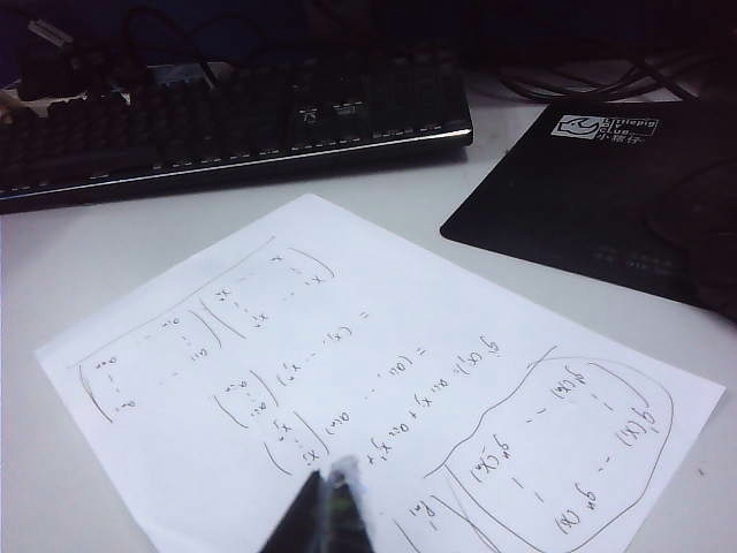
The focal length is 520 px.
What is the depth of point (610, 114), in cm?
41.8
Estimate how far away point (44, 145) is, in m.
0.44
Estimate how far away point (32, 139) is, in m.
0.45
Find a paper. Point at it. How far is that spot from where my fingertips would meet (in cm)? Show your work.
Where the fingertips would meet: at (326, 478), depth ≈ 9.6 cm
Paper: at (313, 340), depth ≈ 28.1 cm
Forward = object depth − fingertip depth = 28.1 − 9.6 = 18.5 cm
Right of the fingertips ≈ -2.4 cm
Down from the fingertips ≈ -0.2 cm
Straight-line distance = √(forward² + right² + down²) = √(18.5² + (-2.4)² + (-0.2)²) = 18.7 cm
